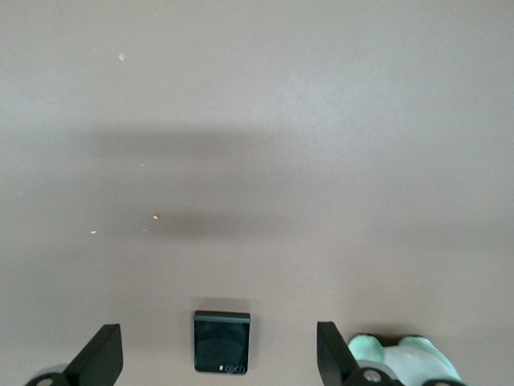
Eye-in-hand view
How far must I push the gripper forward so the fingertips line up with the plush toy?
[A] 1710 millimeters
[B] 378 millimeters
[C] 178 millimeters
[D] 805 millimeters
C
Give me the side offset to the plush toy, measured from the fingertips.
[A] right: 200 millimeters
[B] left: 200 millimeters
A
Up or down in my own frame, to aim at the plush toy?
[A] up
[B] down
B
